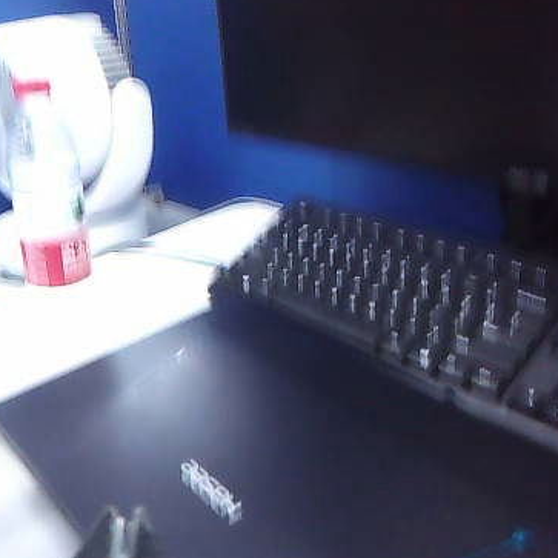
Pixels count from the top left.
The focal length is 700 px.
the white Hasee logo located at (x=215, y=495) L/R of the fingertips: Right
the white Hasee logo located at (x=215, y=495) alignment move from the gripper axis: 0.02 m right; 0.24 m down
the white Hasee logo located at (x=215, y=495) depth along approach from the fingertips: 0.20 m
